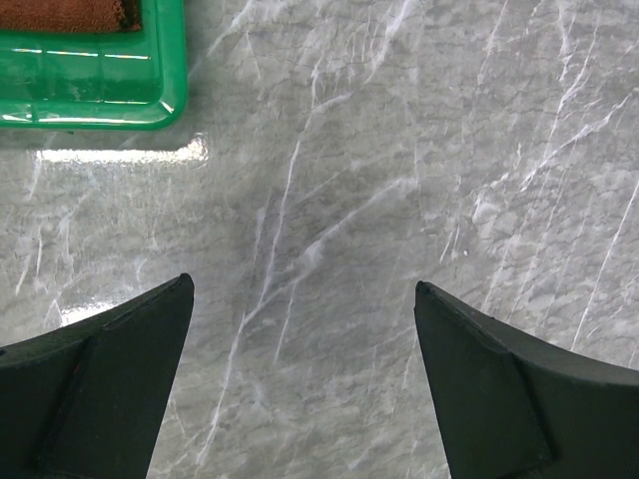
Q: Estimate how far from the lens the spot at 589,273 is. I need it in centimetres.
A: The camera is 34cm from the spot at 589,273.
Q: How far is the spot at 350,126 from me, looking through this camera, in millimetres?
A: 262mm from the camera.
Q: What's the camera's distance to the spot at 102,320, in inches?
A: Looks like 4in.
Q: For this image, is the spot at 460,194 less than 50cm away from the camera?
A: Yes
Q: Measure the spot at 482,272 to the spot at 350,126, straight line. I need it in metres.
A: Just about 0.15m.
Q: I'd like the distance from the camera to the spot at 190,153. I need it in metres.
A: 0.24m.
